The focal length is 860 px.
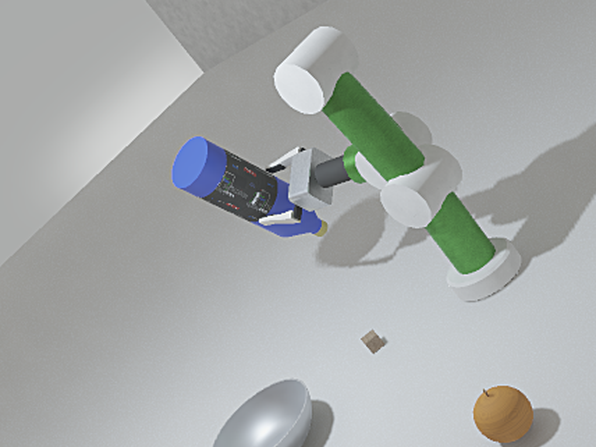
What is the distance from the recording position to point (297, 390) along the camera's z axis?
1259mm

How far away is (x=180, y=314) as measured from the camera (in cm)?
205.3

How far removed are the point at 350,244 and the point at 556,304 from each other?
64.6 centimetres

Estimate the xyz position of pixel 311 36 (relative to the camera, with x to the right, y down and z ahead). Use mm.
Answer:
(16, -244, 1154)

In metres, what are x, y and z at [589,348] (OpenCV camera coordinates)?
(0.325, 0.141, 0.986)

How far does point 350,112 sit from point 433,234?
0.210m

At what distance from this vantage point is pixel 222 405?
1.482m

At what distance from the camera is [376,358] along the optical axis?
1.271 meters

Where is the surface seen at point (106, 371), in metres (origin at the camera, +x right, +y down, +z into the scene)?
(-0.473, 0.364, 2.075)

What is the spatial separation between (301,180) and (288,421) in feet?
1.220

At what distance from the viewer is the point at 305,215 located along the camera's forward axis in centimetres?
147.2

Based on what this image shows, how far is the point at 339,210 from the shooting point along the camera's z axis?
6.234 feet

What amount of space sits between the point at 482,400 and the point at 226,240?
143.3cm

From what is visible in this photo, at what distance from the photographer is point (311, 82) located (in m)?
1.118

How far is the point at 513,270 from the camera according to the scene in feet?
3.957

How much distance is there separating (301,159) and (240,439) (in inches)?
17.56

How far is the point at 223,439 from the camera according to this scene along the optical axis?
126.8 cm
